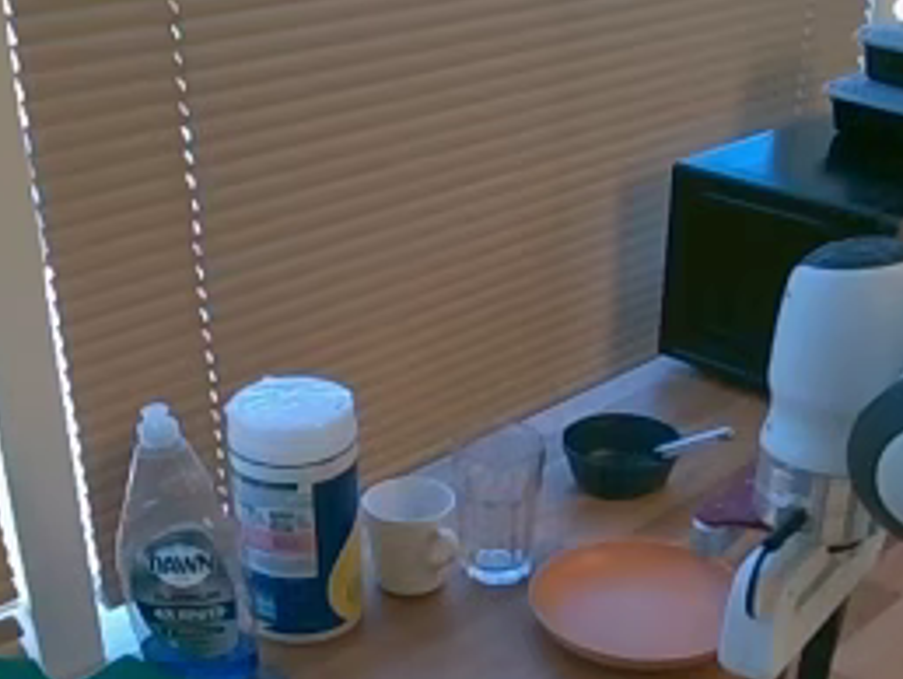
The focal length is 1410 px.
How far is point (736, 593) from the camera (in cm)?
86.2
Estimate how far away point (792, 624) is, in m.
0.882
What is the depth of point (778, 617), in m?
0.855
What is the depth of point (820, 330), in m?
0.817
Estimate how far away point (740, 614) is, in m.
0.864
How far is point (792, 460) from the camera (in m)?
0.861
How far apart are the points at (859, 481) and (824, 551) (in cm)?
12.6
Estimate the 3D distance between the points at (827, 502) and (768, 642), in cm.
9.3
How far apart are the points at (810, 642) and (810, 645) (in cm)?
0.3
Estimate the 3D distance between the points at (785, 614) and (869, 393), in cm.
14.2
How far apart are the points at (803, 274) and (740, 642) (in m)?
0.225
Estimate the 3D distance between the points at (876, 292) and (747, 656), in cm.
23.1
